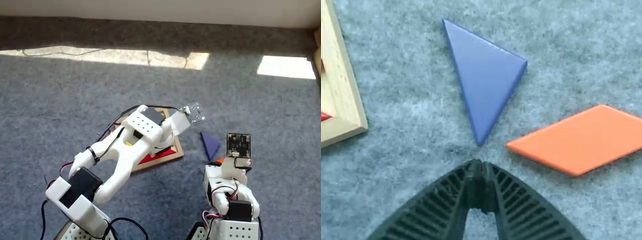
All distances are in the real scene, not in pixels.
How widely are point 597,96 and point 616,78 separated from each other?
0.013 m

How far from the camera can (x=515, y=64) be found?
0.469ft

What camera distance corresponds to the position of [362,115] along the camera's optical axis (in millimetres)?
150

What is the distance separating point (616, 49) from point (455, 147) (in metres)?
0.092

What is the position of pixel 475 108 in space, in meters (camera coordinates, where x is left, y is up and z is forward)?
(0.002, 0.005, 0.140)

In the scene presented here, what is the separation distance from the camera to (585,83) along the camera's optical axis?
0.145m

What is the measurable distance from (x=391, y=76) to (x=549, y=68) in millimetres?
79

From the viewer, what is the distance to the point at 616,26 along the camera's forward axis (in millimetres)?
149

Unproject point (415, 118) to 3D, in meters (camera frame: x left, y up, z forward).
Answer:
(0.032, 0.001, 0.150)

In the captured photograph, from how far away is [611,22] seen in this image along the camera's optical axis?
150mm

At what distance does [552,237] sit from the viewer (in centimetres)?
8.6

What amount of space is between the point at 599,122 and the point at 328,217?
0.425 feet

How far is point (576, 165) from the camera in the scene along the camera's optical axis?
0.427ft

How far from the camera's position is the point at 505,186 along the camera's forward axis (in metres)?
0.113

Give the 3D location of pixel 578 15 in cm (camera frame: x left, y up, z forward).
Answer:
(-5.0, 5.3, 15.2)

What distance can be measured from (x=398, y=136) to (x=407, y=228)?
0.211 feet

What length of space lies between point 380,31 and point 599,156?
12.4cm

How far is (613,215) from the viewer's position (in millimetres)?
133
